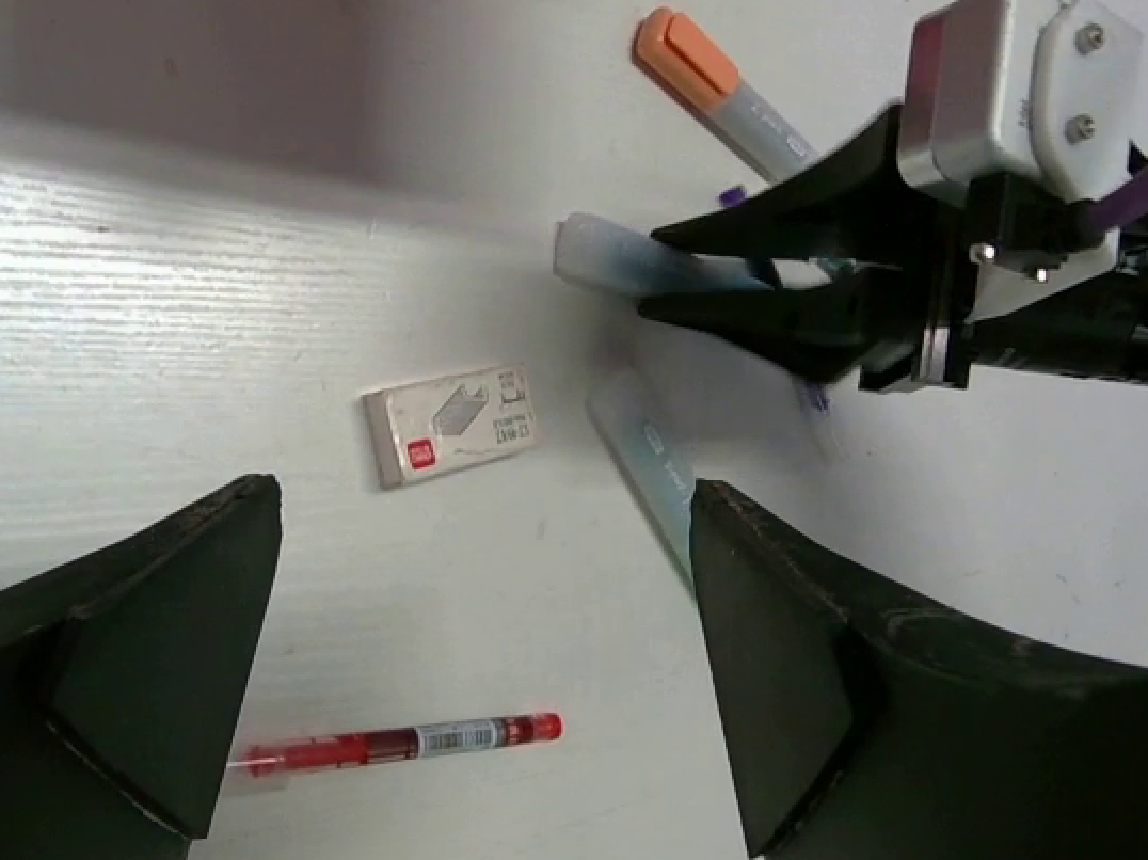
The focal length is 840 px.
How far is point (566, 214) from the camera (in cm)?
31.9
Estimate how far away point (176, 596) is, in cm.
10.5
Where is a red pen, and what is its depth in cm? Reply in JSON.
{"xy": [402, 743], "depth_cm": 26.4}
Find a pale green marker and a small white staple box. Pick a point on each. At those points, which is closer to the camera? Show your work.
Pale green marker: pixel (639, 466), depth: about 32.9 cm
Small white staple box: pixel (453, 427), depth: about 26.9 cm
Compare the depths: 26.9 < 32.9
Answer: small white staple box
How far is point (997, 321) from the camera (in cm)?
24.7
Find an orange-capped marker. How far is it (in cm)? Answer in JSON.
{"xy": [709, 80], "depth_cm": 34.5}
